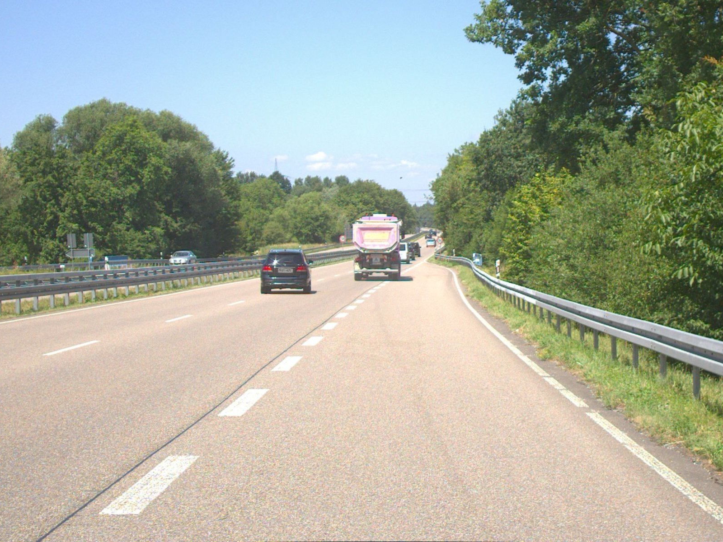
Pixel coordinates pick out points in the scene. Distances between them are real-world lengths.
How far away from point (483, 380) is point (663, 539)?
10.9m

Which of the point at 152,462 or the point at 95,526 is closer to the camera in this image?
the point at 95,526

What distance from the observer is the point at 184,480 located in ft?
35.3

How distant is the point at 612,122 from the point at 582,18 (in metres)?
5.70

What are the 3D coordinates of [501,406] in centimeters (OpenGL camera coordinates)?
(146, -141, -1617)

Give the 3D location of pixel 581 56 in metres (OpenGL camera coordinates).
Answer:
(5.16, 5.02, -36.34)

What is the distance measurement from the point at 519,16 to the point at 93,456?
86.5ft

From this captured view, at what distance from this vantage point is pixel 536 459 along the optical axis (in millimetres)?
11946

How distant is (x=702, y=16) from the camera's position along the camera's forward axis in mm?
26265

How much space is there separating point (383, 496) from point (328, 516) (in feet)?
2.93

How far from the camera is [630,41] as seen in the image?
41.0m

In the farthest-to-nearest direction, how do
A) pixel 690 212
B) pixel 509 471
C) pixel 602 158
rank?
1. pixel 602 158
2. pixel 690 212
3. pixel 509 471

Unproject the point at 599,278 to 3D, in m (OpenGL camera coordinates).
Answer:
(5.08, -0.17, -32.99)

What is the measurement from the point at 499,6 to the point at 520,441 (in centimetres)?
2509

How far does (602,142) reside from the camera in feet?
121

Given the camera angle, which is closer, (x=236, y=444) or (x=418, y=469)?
(x=418, y=469)

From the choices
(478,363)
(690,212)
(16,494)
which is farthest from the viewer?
(478,363)

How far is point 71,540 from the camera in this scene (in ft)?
27.4

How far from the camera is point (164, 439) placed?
13.2 meters

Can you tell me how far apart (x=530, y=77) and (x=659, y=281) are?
16.9 m

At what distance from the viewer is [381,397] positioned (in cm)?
1723

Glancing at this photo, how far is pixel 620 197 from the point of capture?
33345 mm

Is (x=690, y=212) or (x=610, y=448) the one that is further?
(x=690, y=212)
